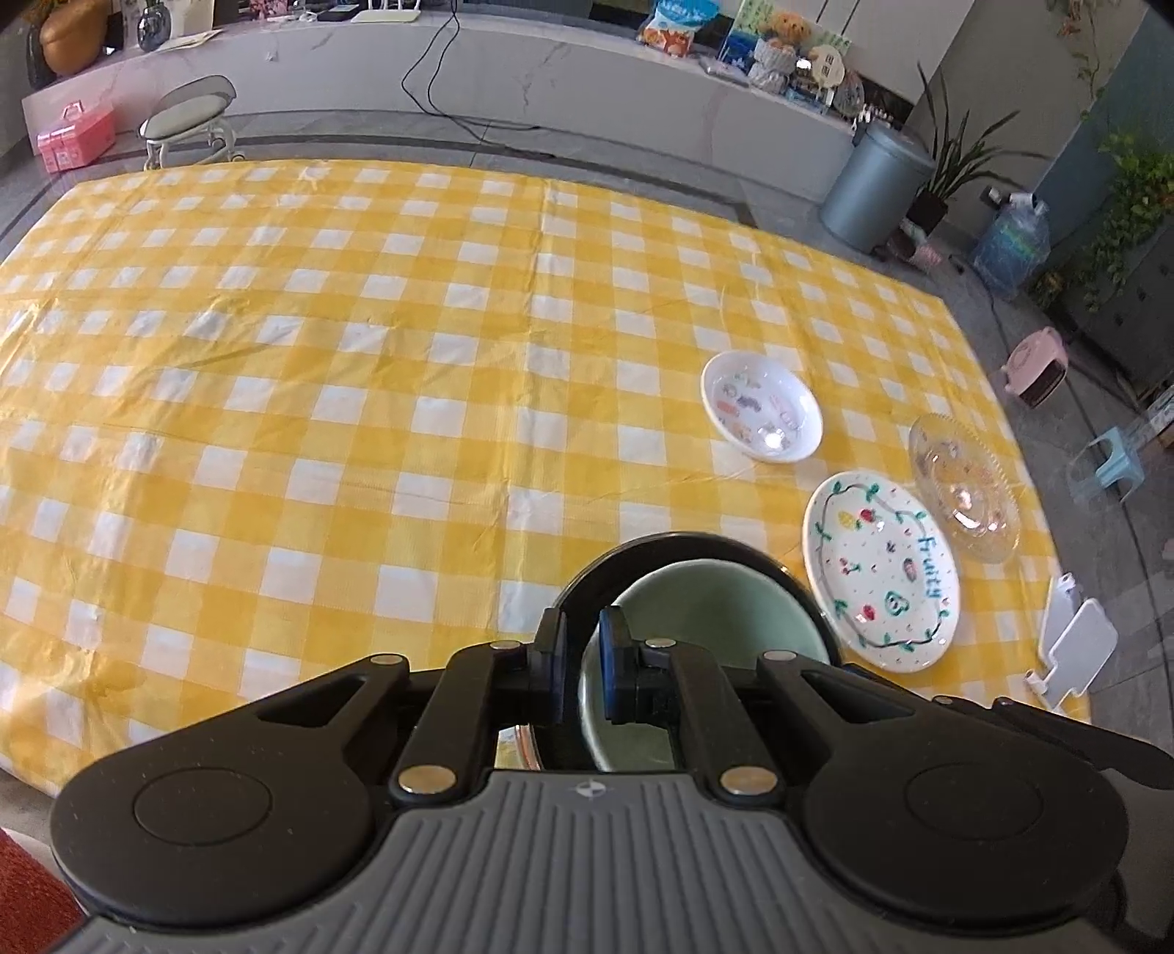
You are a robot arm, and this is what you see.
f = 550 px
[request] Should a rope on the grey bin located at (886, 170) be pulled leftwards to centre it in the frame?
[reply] Yes.
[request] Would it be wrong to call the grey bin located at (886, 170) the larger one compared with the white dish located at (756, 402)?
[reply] No.
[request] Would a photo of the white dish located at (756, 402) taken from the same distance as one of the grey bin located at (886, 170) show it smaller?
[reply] Yes.
